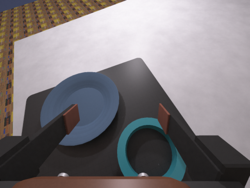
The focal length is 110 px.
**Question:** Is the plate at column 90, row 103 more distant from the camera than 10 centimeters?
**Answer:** yes

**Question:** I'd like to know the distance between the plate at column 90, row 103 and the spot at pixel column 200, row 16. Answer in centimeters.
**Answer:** about 47.6 centimeters

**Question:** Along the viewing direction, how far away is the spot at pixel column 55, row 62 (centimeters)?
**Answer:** about 32.7 centimeters

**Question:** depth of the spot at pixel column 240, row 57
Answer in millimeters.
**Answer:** about 265 millimeters

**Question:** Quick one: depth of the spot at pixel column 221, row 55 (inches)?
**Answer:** about 10.8 inches

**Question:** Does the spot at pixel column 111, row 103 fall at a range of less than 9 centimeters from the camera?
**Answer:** no

